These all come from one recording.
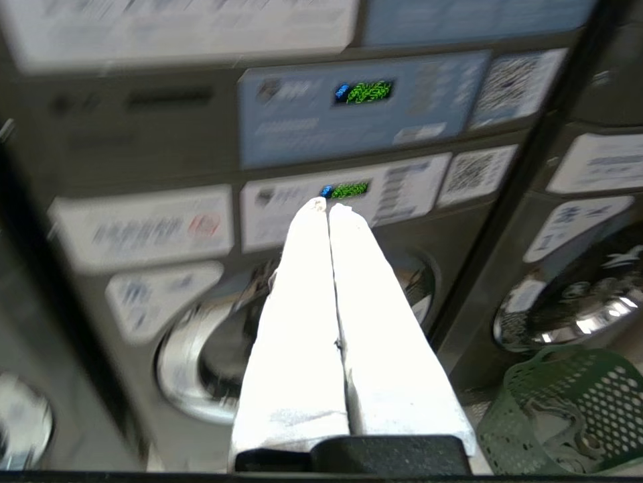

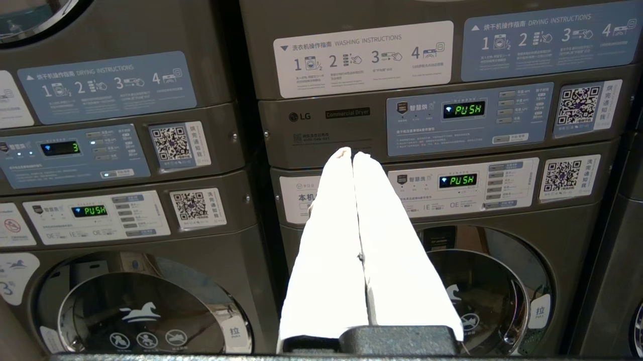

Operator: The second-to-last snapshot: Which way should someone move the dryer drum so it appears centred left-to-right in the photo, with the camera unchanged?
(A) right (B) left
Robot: (B) left
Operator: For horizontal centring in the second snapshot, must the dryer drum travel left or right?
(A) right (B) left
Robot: (A) right
